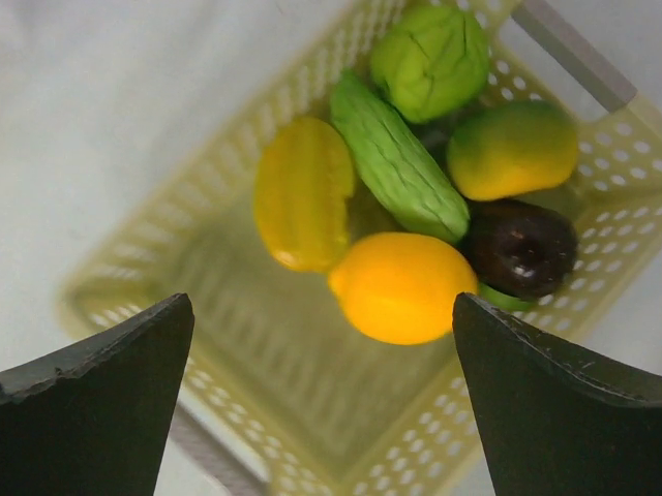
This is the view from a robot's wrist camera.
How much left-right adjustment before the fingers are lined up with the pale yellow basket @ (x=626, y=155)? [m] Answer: 0.180 right
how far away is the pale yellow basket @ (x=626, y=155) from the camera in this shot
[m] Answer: 0.262
